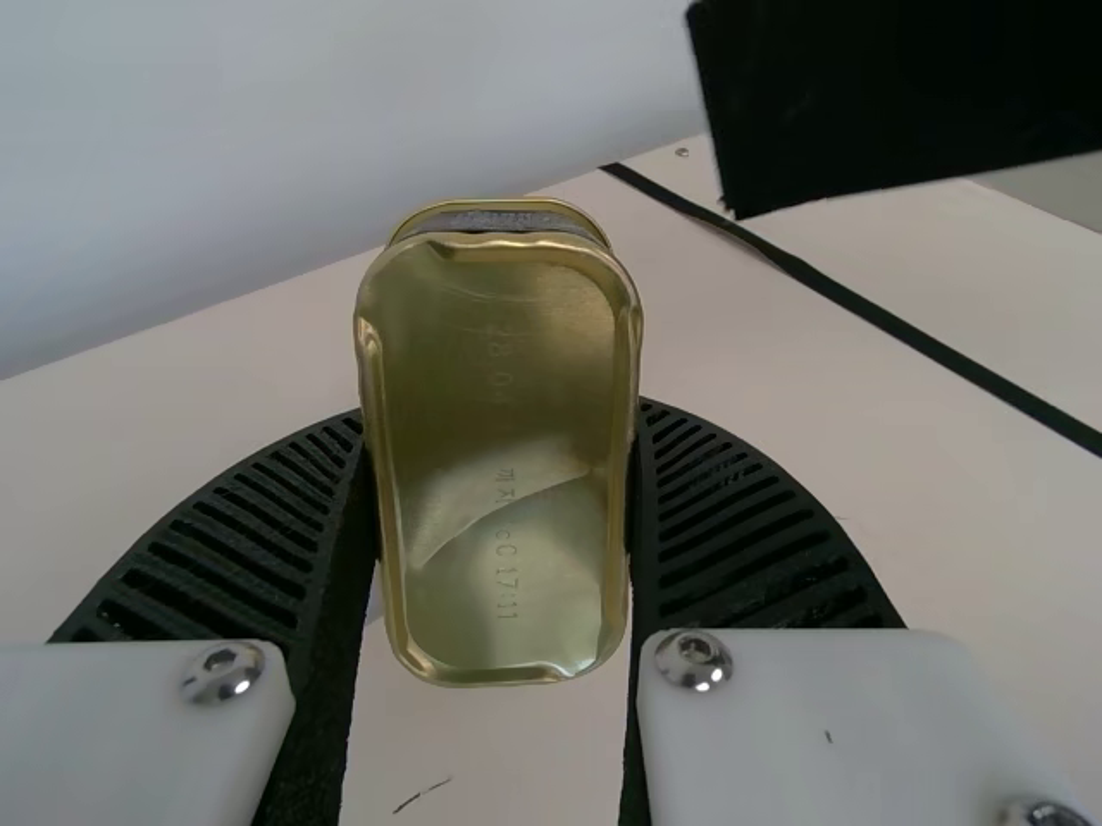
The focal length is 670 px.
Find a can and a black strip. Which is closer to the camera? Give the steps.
Can: at (501, 465), depth ≈ 11.5 cm
Black strip: at (863, 310), depth ≈ 48.2 cm
Comparison: 11.5 < 48.2
Closer: can
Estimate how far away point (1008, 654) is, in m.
0.31
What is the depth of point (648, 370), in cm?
42.0
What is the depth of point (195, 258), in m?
0.45
